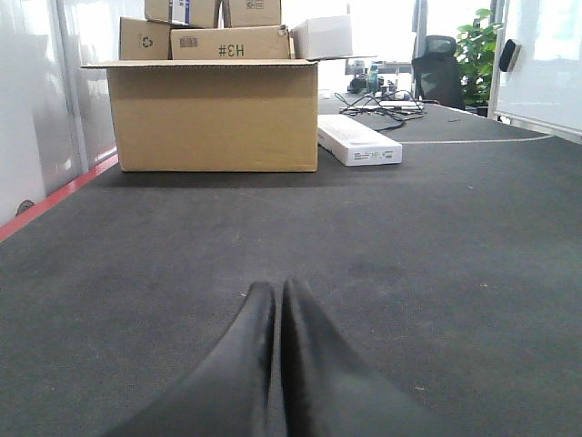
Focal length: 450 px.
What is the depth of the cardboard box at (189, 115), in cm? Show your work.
True span ≈ 44.4 cm
Opposite edges: (112, 115), (316, 115)
Span in the image = 316 - 112 = 204 px
Depth = focal length · true span / span in the image = 450 · 44.4 / 204 = 97.9 cm
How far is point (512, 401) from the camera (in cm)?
34.8
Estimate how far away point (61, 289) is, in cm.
52.1
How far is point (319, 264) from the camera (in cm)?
57.4
